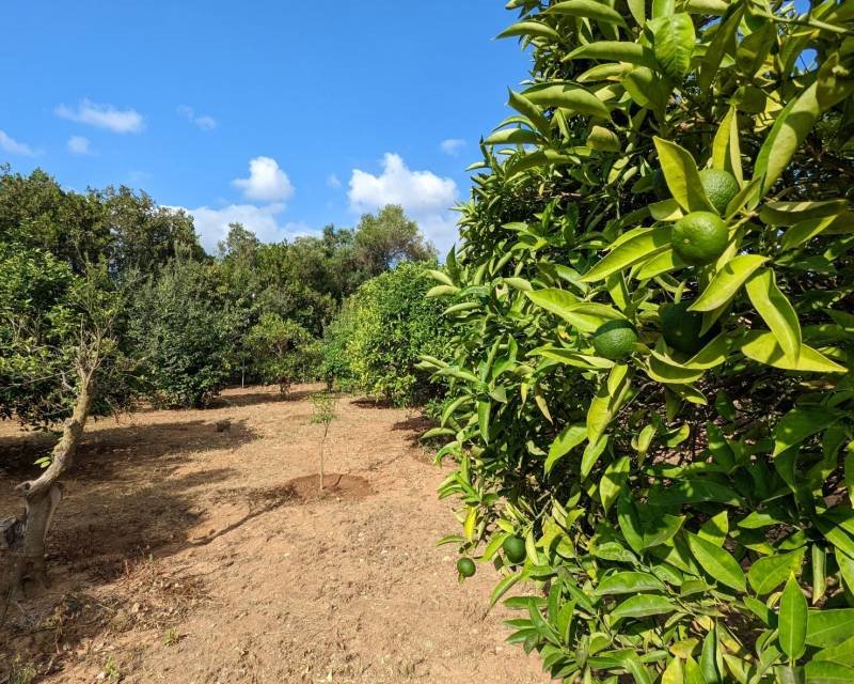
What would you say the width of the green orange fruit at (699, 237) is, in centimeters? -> Roughly 5 centimeters.
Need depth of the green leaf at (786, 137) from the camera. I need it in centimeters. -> It's about 53 centimeters away.
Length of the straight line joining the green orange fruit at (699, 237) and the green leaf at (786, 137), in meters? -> It's about 0.13 meters.
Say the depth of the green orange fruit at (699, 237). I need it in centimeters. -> Looks like 53 centimeters.
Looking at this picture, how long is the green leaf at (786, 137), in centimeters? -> Somewhere around 12 centimeters.
